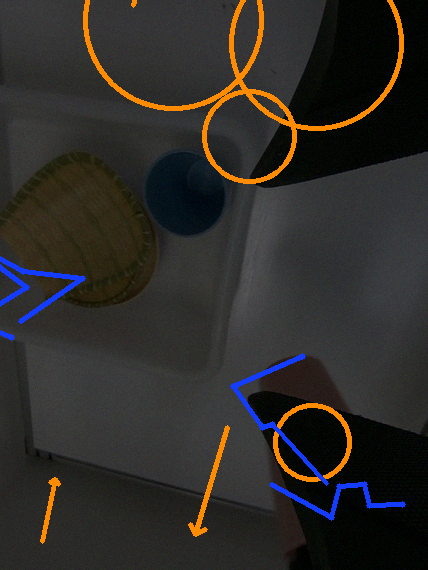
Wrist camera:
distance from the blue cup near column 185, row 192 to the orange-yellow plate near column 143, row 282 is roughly 14.2 cm
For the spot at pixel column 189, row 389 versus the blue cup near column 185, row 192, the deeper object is the spot at pixel column 189, row 389.
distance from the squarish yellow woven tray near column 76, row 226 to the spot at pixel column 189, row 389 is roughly 33.0 cm
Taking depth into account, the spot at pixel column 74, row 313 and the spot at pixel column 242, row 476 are 44.7 cm apart.
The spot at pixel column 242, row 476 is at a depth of 66.7 cm.
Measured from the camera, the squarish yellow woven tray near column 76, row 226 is 47.9 cm away.
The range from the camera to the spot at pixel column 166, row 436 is 66.1 cm.
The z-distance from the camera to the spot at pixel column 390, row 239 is 45.8 cm.
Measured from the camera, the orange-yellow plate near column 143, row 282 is 50.1 cm away.
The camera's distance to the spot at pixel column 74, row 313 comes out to 51.3 cm.
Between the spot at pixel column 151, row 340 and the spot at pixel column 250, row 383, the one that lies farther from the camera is the spot at pixel column 250, row 383.
